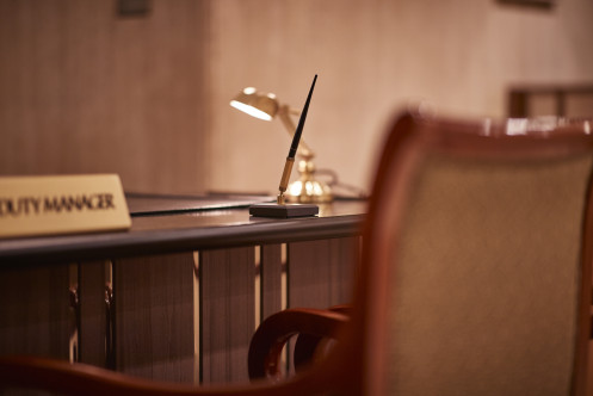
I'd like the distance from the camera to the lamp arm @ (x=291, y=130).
Maybe 262.5 cm.
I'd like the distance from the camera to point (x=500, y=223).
Maybe 168.3 cm.
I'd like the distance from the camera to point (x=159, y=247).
Maybe 189.1 cm.
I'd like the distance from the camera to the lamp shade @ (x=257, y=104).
Maybe 258.4 cm.
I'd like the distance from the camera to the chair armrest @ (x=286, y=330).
Maybe 196.8 cm.
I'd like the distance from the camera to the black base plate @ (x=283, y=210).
Maybe 219.4 cm.
